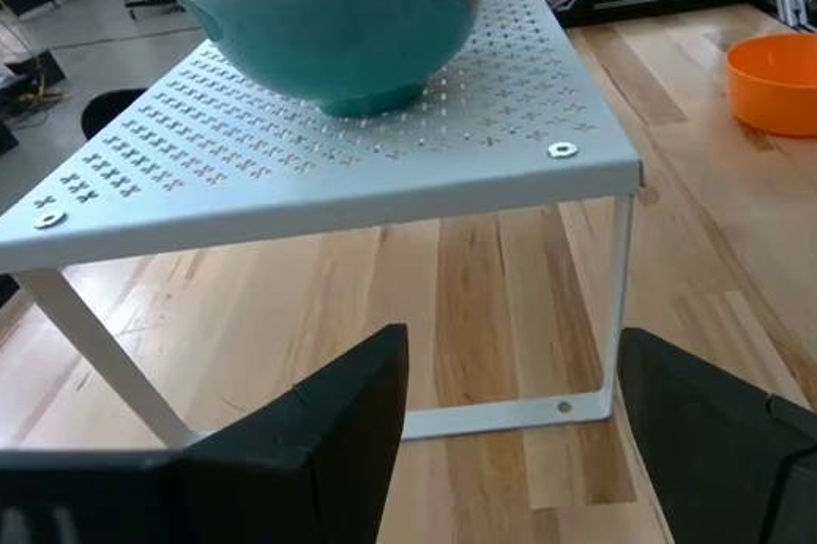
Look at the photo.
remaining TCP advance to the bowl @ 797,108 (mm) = 306
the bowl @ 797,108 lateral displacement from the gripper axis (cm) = right by 23
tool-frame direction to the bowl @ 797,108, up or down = up
